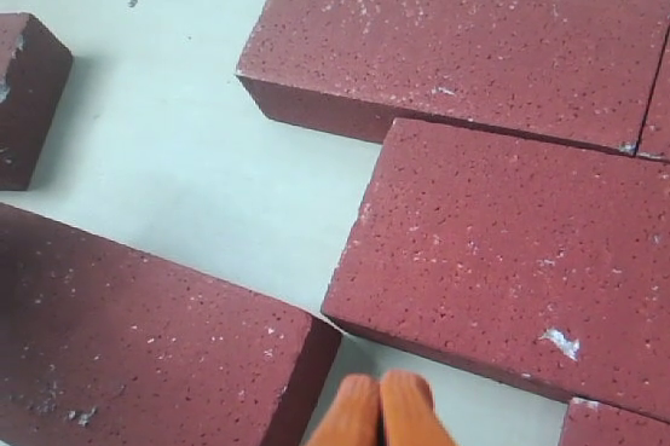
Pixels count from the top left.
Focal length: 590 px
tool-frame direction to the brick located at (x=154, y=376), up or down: down
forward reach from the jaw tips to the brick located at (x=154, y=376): 16.7 cm
